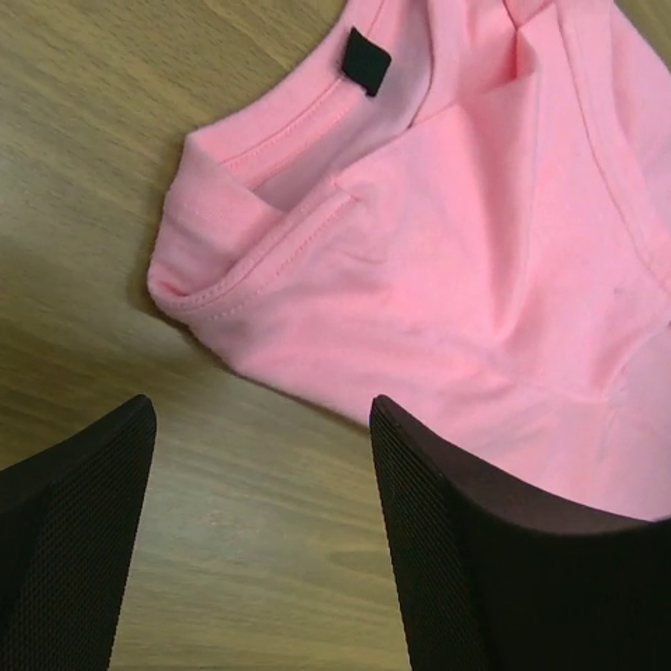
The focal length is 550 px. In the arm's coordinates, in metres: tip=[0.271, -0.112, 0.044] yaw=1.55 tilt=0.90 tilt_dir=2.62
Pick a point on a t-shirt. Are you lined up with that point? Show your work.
T-shirt: at (481, 243)
Spot straight below the gripper: (208, 381)
Gap right in the image ≈ 0.122 m
Gap up in the image ≈ 0.047 m
Image right, in the arm's axes = (cos(yaw), sin(yaw)) = (cos(1.55), sin(1.55)) = (0.021, 1.000)
Image up, in the arm's axes = (-sin(yaw), cos(yaw)) = (-1.000, 0.021)
Move = gap right × image right + gap up × image up = 0.122 × (0.021, 1.000) + 0.047 × (-1.000, 0.021) = (-0.044, 0.123) m
Goal = tip + move = (0.271, -0.112) + (-0.044, 0.123) = (0.227, 0.011) m
Length of the move = √((-0.044)² + 0.123²) = 0.131 m
Lined up (within 0.02 m)? 0.131 ≥ 0.02, so no
